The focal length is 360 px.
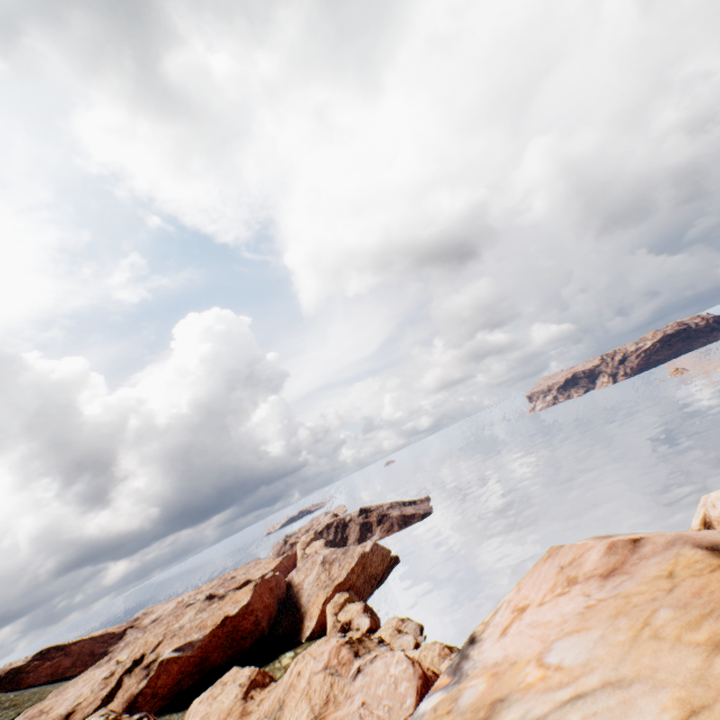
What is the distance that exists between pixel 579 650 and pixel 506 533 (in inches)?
3005

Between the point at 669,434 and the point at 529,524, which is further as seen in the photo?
the point at 669,434

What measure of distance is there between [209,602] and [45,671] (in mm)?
33629

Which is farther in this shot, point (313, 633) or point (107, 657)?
point (107, 657)

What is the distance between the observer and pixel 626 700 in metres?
2.46

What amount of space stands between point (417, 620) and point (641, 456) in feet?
186

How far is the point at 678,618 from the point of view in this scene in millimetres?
2840

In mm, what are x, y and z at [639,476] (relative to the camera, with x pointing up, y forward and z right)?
(-21205, 65562, 50913)

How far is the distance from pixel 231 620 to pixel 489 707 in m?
73.7

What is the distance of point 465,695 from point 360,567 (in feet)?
249

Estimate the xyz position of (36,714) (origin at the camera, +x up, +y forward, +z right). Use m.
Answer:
(-54.04, 54.81, -49.25)

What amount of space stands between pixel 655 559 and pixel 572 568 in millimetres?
1760

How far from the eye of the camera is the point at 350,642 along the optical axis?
37.0 meters

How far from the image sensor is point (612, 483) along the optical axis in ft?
224

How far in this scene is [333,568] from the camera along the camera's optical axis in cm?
7669

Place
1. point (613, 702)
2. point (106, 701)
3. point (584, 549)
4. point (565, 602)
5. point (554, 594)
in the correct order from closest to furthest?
point (613, 702) → point (565, 602) → point (554, 594) → point (584, 549) → point (106, 701)

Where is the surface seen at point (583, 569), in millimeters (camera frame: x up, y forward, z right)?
(-3028, 5195, 3223)

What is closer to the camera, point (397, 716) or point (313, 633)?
point (397, 716)

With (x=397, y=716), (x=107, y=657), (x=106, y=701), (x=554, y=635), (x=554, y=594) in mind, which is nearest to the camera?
(x=554, y=635)

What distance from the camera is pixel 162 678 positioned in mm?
49625

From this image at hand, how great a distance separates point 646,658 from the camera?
2.69m

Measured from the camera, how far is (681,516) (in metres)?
47.9

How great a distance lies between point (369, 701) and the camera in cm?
3094
